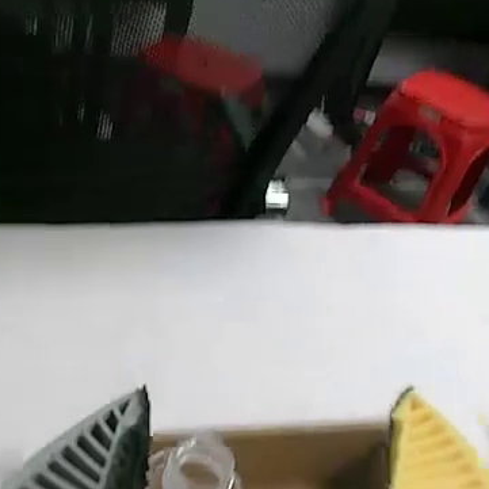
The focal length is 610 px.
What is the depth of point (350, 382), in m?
0.348
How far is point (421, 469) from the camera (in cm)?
9.9
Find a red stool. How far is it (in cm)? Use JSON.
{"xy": [438, 104], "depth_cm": 154.2}
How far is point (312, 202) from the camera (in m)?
1.857
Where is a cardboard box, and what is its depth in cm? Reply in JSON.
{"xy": [314, 480], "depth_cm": 29.7}
